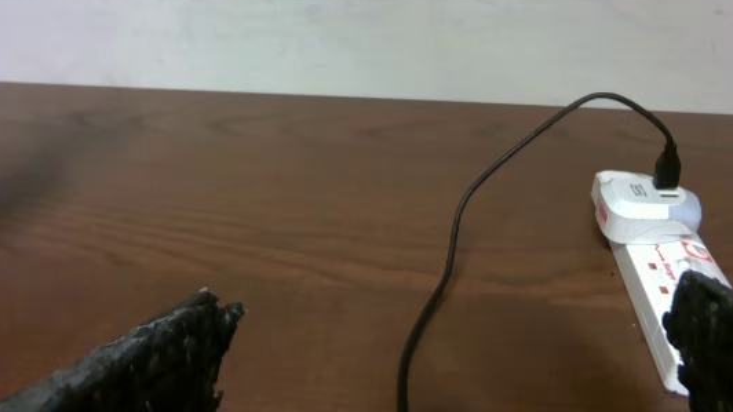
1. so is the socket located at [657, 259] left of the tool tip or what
no
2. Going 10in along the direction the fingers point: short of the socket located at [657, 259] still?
no
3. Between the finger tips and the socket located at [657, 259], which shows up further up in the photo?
the socket located at [657, 259]
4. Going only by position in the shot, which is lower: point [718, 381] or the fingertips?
point [718, 381]
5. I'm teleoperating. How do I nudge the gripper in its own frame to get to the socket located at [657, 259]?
right: 6.2in, down: 4.8in, forward: 7.3in
